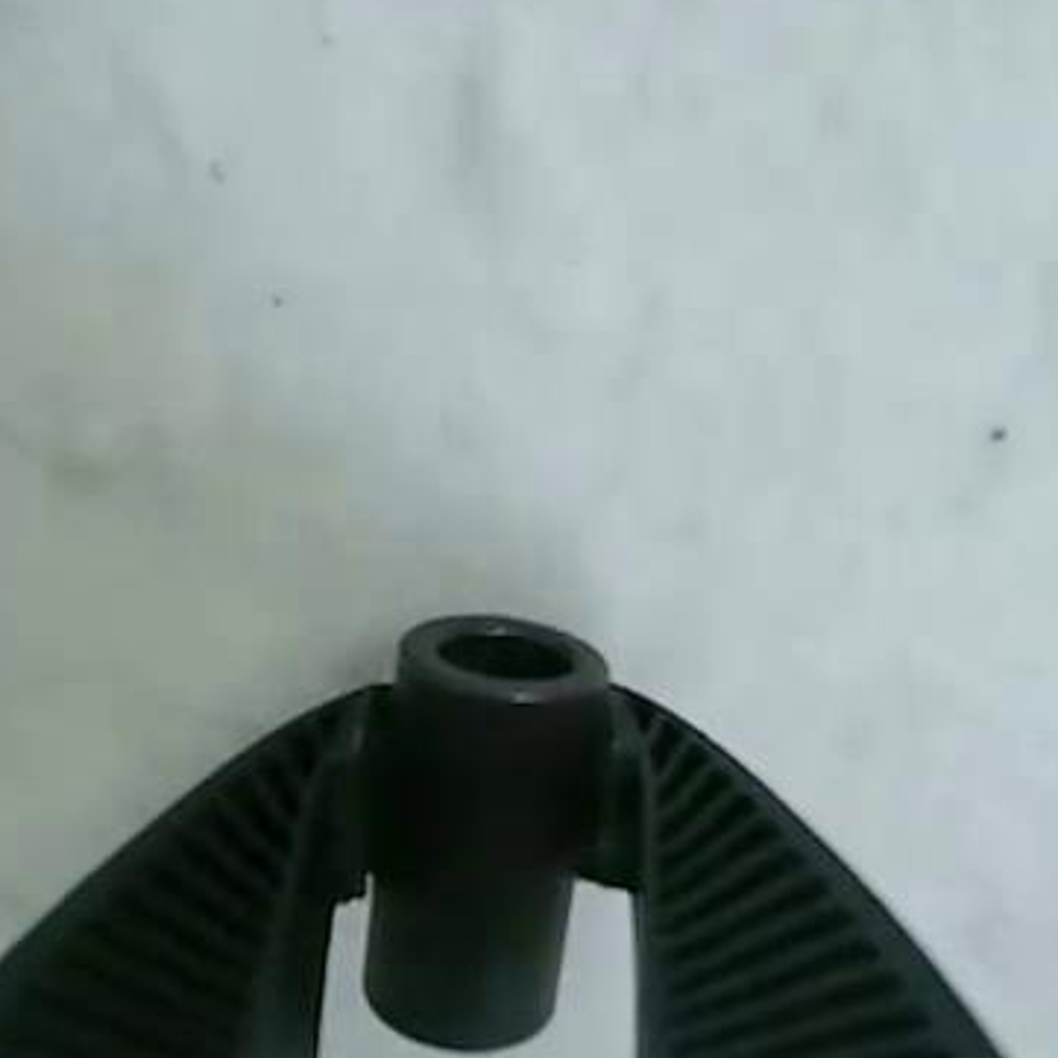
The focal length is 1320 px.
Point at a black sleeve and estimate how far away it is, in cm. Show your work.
Location: (482, 822)
Opposite edges: (443, 1048), (525, 622)
Span in the image = √((525 − 443)² + (1048 − 622)²) = 434 px
Physical span ≈ 3.8 cm
Depth = focal length × physical span ÷ span in the image = 1320 × 3.8 ÷ 434 = 11.6 cm
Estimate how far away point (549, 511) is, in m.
0.122
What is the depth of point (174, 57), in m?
0.112
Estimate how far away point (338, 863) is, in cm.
11.0
